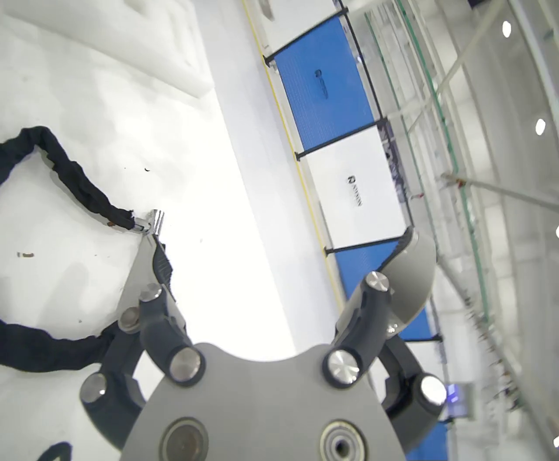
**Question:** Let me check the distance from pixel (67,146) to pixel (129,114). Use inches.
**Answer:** approx. 4.1 inches

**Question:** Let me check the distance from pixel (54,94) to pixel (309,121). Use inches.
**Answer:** approx. 116.8 inches

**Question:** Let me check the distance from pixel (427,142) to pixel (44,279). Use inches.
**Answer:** approx. 201.8 inches

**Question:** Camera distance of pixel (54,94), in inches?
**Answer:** approx. 8.5 inches

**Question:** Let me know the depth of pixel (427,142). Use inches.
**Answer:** approx. 150.5 inches

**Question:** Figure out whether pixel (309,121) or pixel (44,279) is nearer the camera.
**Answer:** pixel (44,279)

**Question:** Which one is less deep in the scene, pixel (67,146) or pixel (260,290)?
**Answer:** pixel (67,146)

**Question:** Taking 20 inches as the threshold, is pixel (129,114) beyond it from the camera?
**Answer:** no

